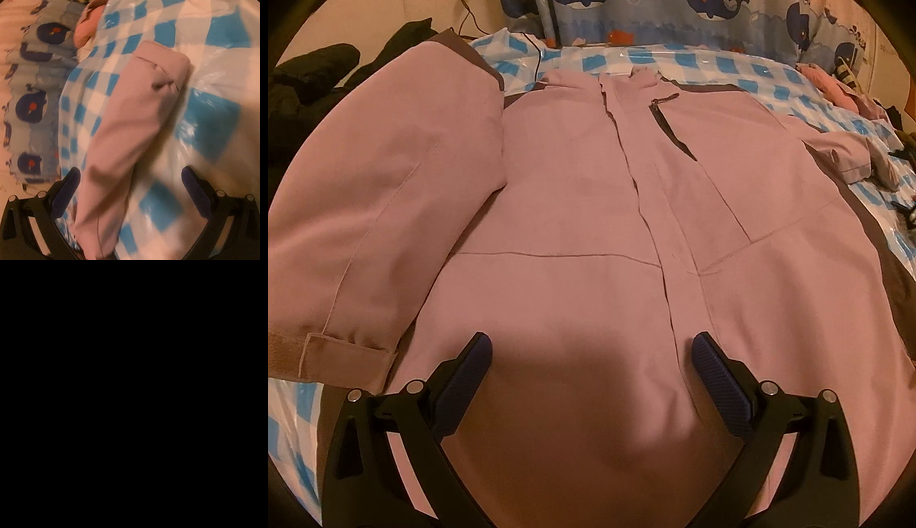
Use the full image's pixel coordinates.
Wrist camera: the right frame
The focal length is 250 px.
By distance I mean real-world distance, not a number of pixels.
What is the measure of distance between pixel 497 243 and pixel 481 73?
0.148 meters

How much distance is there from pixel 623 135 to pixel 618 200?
99 mm

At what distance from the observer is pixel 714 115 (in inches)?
9.64

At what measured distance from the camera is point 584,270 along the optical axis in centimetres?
14.6

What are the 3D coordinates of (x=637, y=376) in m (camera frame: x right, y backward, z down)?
(0.023, -0.110, 0.053)

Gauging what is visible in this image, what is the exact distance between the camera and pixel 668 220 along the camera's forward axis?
165 mm

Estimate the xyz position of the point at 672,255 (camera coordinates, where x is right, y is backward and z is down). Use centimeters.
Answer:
(5.2, -14.9, -0.6)

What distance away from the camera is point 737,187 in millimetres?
178

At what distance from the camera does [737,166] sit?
0.631 ft

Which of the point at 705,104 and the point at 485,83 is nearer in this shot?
the point at 485,83

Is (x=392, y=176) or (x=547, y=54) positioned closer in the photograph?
(x=392, y=176)

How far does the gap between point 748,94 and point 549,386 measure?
43.2cm

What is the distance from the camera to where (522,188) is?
0.641 ft

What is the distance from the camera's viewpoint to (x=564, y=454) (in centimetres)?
9.3

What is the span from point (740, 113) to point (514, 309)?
1.137 ft

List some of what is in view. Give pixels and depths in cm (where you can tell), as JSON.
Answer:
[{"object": "whale-print cloth", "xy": [672, 20]}, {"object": "blue-and-white checked plastic sheet", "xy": [807, 109]}, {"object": "pink jacket", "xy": [575, 212], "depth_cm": 17.6}]

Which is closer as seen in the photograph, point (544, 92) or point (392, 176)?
point (392, 176)

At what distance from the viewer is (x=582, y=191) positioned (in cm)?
18.8
